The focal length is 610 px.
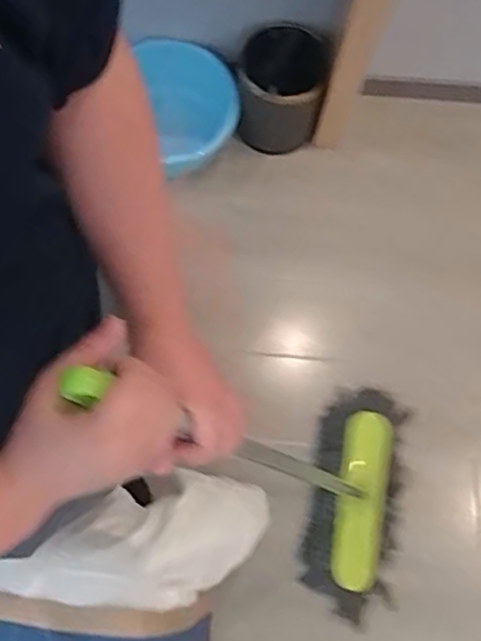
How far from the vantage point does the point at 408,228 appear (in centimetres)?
159.2

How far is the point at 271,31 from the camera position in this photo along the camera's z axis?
1443mm

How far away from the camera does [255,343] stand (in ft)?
4.894

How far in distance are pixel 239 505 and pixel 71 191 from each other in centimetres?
74.5

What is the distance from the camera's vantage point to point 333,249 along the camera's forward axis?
61.84 inches

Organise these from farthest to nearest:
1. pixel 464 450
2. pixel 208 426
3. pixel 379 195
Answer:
1. pixel 379 195
2. pixel 464 450
3. pixel 208 426

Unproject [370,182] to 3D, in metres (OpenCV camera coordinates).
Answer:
(0.349, -0.374, 1.624)

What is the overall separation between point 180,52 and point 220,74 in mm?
120

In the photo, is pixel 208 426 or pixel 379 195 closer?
pixel 208 426

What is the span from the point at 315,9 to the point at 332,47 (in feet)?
0.329

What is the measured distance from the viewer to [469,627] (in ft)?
4.349

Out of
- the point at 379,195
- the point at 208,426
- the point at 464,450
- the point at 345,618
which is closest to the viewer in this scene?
the point at 208,426

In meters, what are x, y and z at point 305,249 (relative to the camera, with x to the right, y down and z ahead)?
(0.166, -0.184, 1.563)

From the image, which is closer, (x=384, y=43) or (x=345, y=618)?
(x=345, y=618)

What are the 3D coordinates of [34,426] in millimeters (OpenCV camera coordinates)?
(-134, 69, 397)

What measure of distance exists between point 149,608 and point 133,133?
0.599 m

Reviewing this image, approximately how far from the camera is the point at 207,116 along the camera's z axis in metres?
1.591

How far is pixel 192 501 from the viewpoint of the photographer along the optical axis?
37.28 inches

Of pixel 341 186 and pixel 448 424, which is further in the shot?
pixel 341 186

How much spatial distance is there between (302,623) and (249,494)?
386mm

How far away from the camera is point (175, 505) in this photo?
915 mm

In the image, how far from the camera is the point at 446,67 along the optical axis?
64.72 inches

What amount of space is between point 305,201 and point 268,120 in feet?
0.769
